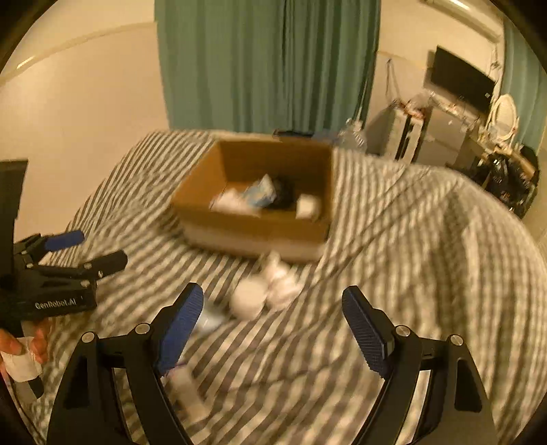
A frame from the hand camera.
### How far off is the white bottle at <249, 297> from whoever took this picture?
21.1 centimetres.

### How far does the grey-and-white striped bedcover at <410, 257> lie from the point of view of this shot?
25.9 centimetres.

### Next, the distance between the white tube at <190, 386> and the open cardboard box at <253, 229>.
20.3 centimetres.

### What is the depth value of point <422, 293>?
20.5 centimetres.

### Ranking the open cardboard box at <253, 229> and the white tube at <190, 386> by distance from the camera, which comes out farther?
The open cardboard box.

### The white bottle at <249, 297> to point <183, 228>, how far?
16.5 centimetres.

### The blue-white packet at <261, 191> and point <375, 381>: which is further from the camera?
The blue-white packet at <261, 191>.

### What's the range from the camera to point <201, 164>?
33.6 centimetres.

